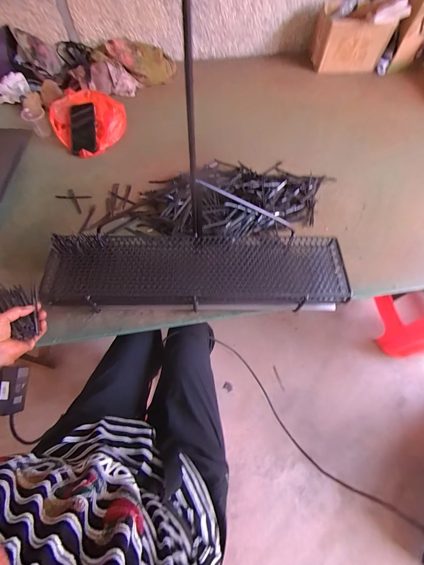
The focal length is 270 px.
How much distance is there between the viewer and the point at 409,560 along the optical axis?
2.629 ft

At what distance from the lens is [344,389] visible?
3.486 feet

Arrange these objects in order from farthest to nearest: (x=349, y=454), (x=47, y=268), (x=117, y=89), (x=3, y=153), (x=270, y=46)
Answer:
(x=270, y=46) > (x=349, y=454) > (x=117, y=89) > (x=3, y=153) > (x=47, y=268)

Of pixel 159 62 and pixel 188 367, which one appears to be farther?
pixel 159 62

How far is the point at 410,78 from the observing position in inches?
39.92

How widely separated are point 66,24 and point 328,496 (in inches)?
67.44

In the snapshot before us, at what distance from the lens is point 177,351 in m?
0.586

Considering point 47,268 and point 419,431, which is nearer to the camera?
point 47,268

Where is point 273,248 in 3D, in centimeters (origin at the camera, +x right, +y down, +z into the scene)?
(13.1, -7.2, 56.7)

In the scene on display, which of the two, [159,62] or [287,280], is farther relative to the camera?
[159,62]

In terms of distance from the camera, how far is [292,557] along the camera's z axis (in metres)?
0.823

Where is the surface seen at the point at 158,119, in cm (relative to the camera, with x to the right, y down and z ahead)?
(-19.0, -57.4, 93.7)

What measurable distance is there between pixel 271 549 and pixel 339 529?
0.767ft

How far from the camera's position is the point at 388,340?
1067mm

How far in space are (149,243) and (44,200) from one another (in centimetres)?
36.3

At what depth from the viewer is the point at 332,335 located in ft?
3.752

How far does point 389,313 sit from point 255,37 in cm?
118.3

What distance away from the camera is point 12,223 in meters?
0.678

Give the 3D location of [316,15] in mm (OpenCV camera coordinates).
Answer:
(395, -1011, 1008)

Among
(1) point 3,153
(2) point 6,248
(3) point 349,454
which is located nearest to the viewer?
(2) point 6,248

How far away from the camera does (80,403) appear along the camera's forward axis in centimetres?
51.9

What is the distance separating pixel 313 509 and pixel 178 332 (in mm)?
802

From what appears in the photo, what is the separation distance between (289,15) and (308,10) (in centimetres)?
7.2
